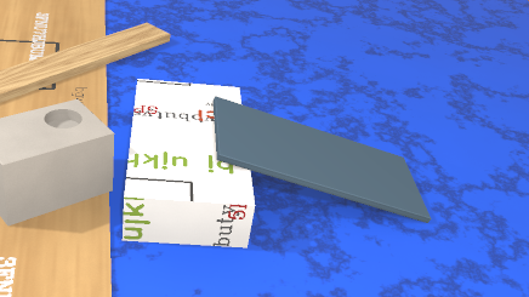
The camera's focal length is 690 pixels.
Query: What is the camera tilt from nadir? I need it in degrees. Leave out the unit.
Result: 57
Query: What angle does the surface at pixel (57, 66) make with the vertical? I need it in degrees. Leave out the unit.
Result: 89
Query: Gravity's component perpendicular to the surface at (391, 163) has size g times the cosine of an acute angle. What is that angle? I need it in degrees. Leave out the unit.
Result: 15
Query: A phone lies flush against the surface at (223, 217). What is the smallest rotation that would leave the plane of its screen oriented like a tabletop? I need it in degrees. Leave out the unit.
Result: 90
